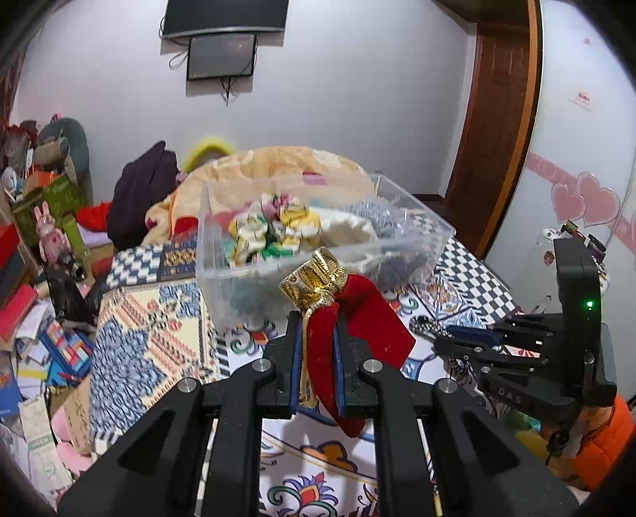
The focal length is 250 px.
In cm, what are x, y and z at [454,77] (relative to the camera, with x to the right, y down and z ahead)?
(124.6, -163.3, 151.8)

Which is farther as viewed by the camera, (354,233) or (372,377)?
(354,233)

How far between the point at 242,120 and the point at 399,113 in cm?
119.6

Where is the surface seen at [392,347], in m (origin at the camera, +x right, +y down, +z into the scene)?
(0.044, 0.054, 0.133)

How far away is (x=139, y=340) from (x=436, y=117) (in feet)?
7.799

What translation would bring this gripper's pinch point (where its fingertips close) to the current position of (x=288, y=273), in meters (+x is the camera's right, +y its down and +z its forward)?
(-0.022, -0.022, 0.055)

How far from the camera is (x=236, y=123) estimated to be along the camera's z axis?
4.286 feet

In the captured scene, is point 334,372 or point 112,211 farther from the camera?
point 112,211

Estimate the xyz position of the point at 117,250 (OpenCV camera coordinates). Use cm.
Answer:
(-72.7, -2.2, 66.6)

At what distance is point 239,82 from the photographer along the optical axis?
115.0cm

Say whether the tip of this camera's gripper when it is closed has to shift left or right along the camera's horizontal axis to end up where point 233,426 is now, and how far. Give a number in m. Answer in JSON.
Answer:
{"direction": "left", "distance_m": 0.021}

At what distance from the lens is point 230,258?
19.4 centimetres

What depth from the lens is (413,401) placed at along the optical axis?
6.2cm

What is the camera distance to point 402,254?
22.7 cm

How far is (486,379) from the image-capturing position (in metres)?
0.125

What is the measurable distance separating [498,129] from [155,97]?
2542mm

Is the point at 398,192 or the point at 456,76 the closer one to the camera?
the point at 398,192

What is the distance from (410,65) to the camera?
53.88 inches

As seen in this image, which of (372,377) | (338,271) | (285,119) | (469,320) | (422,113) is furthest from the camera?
(422,113)

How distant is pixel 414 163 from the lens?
77.83 inches

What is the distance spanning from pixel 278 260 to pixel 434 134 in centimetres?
228.2

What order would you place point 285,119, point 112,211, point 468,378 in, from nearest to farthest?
point 468,378
point 112,211
point 285,119

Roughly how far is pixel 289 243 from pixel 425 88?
83.68 inches

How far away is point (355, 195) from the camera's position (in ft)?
1.161

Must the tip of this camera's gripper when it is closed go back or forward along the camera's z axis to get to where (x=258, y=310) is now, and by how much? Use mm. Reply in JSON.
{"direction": "forward", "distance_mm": 74}

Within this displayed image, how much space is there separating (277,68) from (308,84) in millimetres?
238

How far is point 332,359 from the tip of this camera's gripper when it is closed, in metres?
0.036
